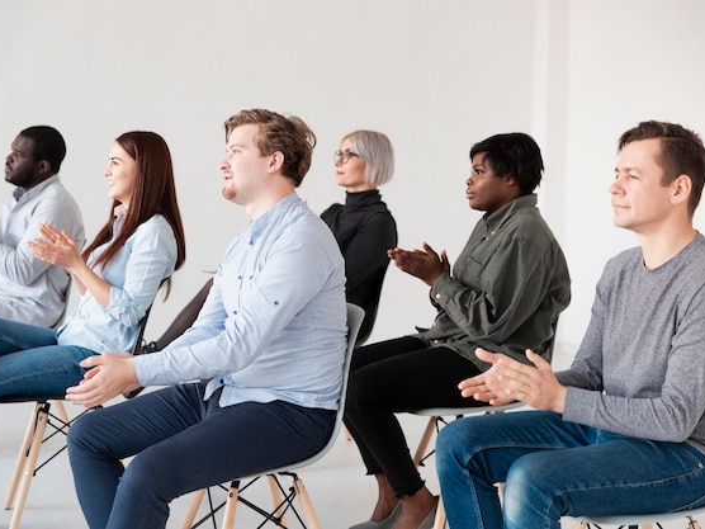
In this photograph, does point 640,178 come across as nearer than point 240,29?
Yes

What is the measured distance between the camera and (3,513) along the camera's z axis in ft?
9.51

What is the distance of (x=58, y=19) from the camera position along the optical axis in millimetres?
5187

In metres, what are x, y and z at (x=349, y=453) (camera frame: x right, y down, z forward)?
(-0.01, 0.74, 3.68)

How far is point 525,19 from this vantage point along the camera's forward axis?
630 cm

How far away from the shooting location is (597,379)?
2.07 m

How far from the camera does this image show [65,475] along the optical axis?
3306 millimetres

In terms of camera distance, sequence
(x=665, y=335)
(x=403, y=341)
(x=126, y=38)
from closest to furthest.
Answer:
(x=665, y=335), (x=403, y=341), (x=126, y=38)

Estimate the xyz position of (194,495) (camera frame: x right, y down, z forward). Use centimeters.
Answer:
(-41, 60, 243)

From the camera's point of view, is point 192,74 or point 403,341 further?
point 192,74

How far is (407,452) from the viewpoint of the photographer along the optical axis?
8.58 feet

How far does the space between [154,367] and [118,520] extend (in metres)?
0.31

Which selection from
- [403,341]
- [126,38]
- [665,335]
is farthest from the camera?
[126,38]

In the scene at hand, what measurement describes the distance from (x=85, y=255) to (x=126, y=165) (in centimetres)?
31

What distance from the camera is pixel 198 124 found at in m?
5.48

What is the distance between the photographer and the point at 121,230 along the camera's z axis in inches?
109

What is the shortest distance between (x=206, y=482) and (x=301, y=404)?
0.90ft

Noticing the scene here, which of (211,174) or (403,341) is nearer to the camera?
(403,341)

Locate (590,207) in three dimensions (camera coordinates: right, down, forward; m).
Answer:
(1.48, -0.36, 5.90)

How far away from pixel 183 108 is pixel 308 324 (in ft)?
11.9

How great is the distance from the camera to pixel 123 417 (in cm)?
213

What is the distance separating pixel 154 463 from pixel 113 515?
13 centimetres

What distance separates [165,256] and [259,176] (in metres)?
0.64
